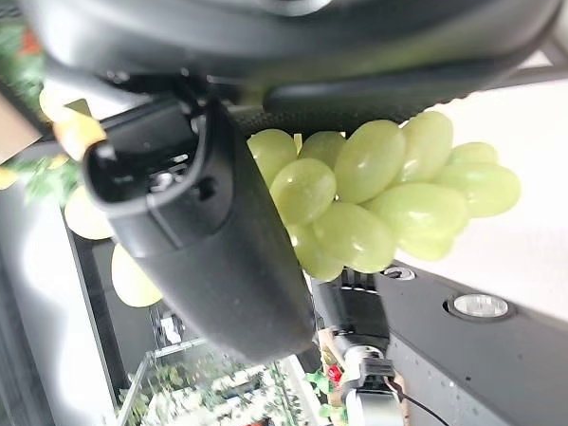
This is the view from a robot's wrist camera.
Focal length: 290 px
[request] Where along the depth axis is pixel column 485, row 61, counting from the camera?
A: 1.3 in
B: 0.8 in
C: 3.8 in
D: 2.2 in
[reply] D
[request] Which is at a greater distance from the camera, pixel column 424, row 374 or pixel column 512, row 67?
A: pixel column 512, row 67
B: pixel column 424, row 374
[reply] B
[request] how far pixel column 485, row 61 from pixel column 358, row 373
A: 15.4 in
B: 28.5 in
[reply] A
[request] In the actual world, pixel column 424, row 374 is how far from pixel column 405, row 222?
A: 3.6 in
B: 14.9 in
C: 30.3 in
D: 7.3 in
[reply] C
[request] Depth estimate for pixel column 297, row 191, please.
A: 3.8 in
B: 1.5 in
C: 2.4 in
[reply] A
